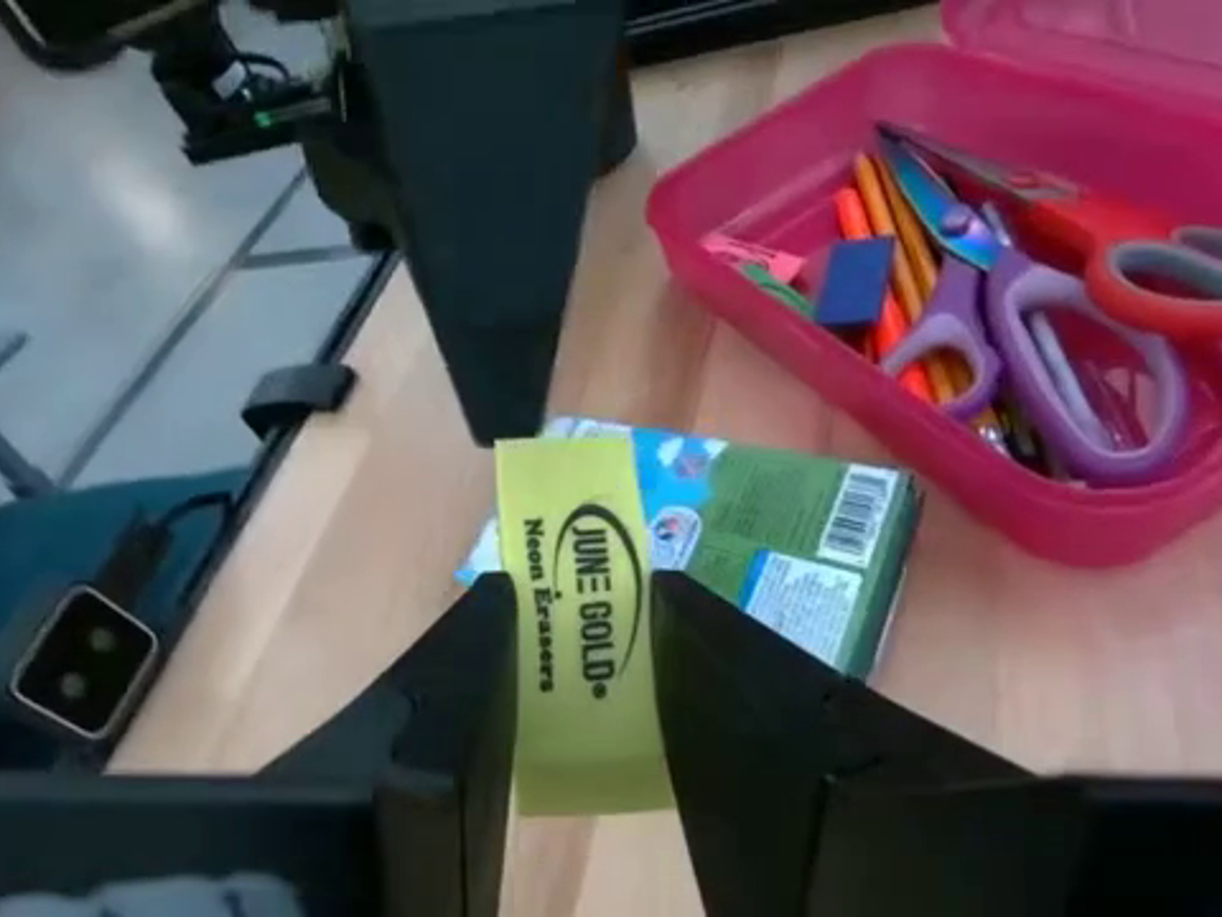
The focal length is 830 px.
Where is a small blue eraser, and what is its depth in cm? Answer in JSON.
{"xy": [859, 258], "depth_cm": 29.3}
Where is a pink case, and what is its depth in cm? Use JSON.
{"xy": [1131, 92], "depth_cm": 26.7}
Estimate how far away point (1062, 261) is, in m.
0.264
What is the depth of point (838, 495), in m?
0.224
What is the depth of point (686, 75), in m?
0.464
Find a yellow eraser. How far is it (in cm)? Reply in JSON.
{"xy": [591, 773], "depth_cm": 10.2}
